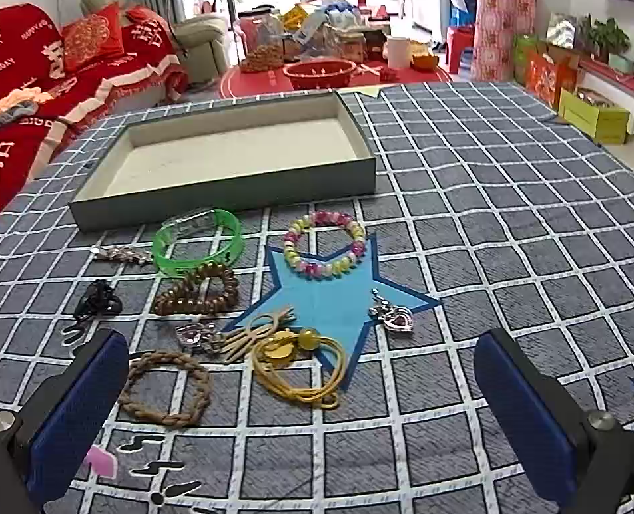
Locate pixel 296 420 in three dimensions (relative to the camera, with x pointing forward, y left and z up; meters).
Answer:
(0.201, 0.010, -0.085)

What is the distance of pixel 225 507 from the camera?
162 mm

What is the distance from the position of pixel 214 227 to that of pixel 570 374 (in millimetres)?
292

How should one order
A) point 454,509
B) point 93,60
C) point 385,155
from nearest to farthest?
point 454,509 < point 385,155 < point 93,60

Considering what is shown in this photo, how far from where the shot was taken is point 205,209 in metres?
0.337

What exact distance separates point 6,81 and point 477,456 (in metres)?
2.145

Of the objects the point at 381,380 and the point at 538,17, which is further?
the point at 538,17

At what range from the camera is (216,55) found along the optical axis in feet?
7.867

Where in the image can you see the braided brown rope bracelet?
[166, 388]

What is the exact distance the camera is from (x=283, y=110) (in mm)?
506

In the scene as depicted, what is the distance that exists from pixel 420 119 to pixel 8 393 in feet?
1.734

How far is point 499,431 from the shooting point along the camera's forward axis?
0.590 feet

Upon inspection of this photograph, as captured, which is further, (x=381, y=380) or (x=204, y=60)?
(x=204, y=60)

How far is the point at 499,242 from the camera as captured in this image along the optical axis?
296 mm

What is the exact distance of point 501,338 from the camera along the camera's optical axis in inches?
3.82

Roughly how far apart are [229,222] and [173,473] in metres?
0.213

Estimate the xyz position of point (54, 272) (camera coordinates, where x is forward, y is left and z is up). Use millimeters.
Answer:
(309, 230, -19)

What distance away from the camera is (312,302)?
0.880 feet

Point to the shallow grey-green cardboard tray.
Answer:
(364, 169)
